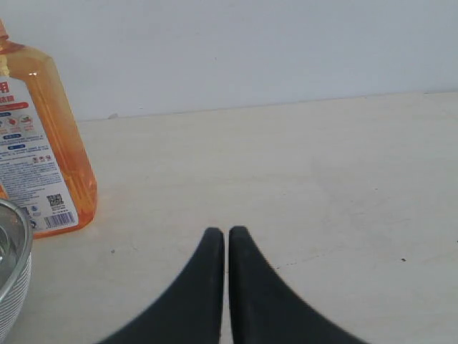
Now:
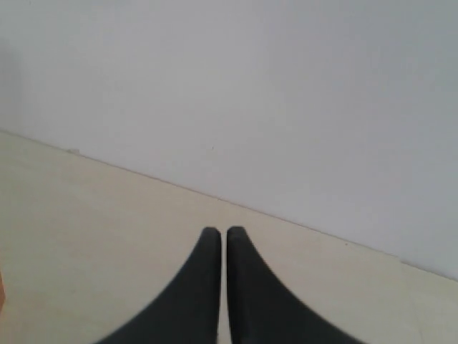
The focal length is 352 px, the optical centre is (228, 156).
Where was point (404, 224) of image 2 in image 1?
[402, 51]
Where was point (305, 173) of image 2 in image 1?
[297, 40]
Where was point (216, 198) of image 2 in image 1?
[237, 105]
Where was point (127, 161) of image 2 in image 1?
[154, 102]
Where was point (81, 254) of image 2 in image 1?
[142, 158]
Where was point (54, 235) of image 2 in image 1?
[117, 155]
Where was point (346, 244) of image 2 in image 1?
[364, 98]
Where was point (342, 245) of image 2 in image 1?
[361, 100]
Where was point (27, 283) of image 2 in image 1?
[107, 179]
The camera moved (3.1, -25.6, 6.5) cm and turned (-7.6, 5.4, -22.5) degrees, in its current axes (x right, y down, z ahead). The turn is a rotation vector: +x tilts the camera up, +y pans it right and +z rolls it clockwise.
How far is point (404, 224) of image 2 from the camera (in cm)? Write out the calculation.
Same point in image 1: (402, 51)
Lens distortion: small
With the camera's turn undone = (402, 51) rotated by (7.6, -5.4, 22.5) degrees = (403, 74)
Shift in y = 74 - 224 = -150 px
Pixels from centre = 74 - 156 = -82 px
Depth = (focal length · move down - pixels from centre · move ahead) / shift = (352 · (-25.6) - (-82) · 6.5) / (-150) = (-9011.2 - (-533)) / (-150) = -8478.2 / (-150) = 56.5 cm
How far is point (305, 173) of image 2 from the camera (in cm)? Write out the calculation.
Same point in image 1: (297, 40)
Lens distortion: small
With the camera's turn undone = (297, 40) rotated by (7.6, -5.4, 22.5) degrees = (316, 20)
Shift in y = 20 - 173 = -153 px
Pixels from centre = 20 - 156 = -136 px
Depth = (focal length · move down - pixels from centre · move ahead) / shift = (352 · (-25.6) - (-136) · 6.5) / (-153) = (-9011.2 - (-884)) / (-153) = -8127.2 / (-153) = 53.1 cm
